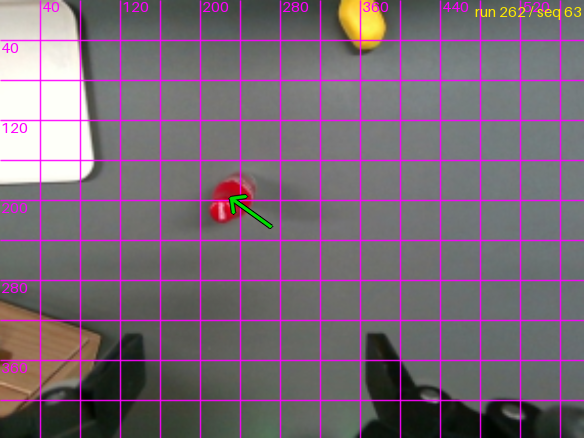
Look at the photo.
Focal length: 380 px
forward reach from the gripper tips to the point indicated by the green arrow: 11.4 inches
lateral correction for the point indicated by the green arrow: Left
